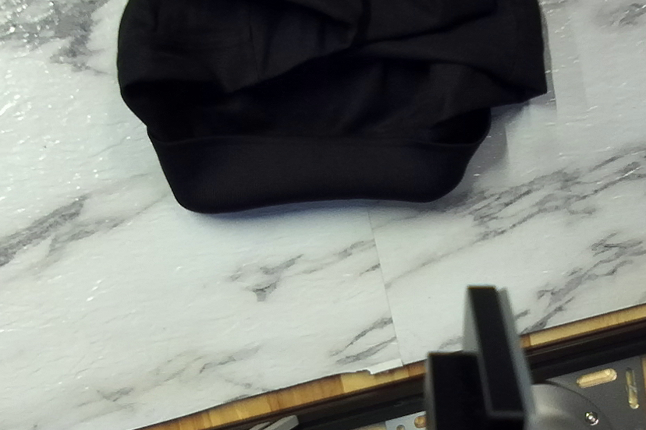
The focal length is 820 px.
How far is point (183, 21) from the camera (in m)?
0.471
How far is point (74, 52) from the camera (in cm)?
48.5
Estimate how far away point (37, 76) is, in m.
0.485
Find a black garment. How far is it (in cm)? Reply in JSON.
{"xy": [331, 22], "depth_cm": 48.0}
